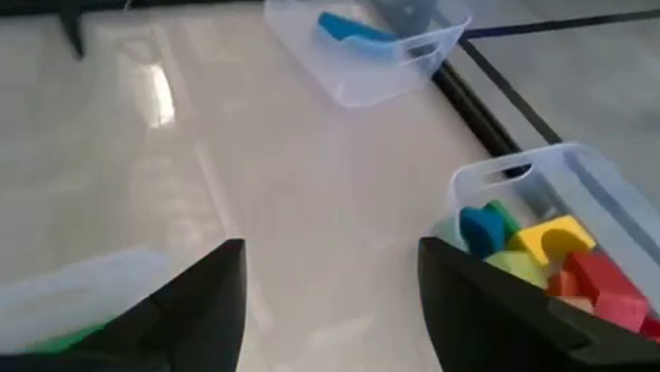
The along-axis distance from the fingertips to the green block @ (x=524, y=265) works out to 6.8 in.
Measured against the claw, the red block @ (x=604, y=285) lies right.
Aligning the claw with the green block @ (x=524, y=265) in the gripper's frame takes 5.9 in right and 3.9 in down.
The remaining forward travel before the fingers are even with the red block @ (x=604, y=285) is 6.6 in.
